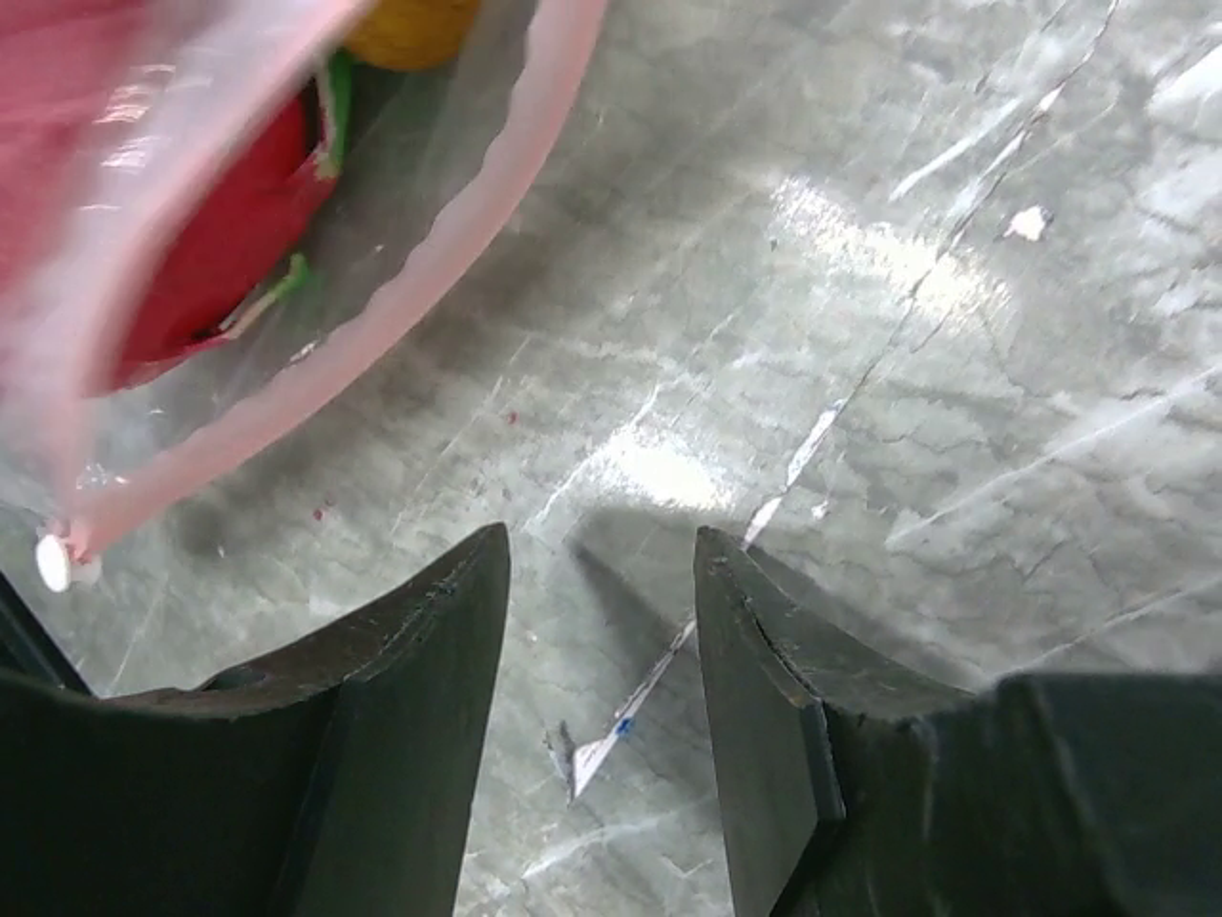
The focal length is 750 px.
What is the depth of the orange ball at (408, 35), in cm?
16.8
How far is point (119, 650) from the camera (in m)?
0.242
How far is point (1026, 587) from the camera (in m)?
0.128
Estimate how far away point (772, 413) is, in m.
0.146
